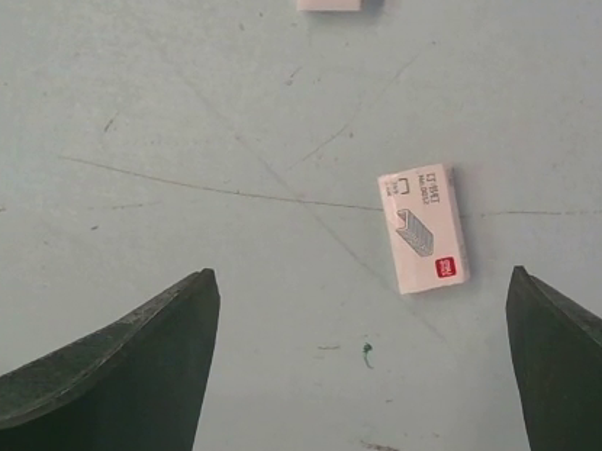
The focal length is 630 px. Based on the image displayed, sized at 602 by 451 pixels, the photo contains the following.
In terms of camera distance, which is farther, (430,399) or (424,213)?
(430,399)

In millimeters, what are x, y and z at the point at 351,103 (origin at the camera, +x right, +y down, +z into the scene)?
(24, -57, 290)

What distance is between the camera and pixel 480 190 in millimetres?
288

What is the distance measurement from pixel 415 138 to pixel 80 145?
6.11 inches

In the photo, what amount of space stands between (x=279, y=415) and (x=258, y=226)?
0.294ft

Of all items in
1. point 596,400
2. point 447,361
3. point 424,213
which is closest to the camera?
point 596,400

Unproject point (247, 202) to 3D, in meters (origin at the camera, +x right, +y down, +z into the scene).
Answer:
(-0.024, -0.011, 0.296)

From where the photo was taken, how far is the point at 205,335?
0.140 metres

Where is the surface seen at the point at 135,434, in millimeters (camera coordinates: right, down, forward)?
(-25, 32, 100)

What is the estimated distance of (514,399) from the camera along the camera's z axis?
0.956 ft

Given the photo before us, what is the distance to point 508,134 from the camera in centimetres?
28.6

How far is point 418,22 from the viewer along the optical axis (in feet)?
0.939

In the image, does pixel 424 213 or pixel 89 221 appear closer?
pixel 424 213

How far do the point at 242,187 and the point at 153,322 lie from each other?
18.9 centimetres

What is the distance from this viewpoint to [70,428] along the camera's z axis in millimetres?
78

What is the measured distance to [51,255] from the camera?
0.995 feet

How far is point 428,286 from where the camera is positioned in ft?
0.900

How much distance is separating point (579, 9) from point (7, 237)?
0.944 feet

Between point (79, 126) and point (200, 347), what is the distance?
0.195 metres

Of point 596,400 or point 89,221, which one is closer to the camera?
point 596,400

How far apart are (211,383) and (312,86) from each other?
147 mm

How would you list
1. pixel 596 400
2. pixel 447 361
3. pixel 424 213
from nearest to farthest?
pixel 596 400
pixel 424 213
pixel 447 361

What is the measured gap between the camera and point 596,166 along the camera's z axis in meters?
0.283
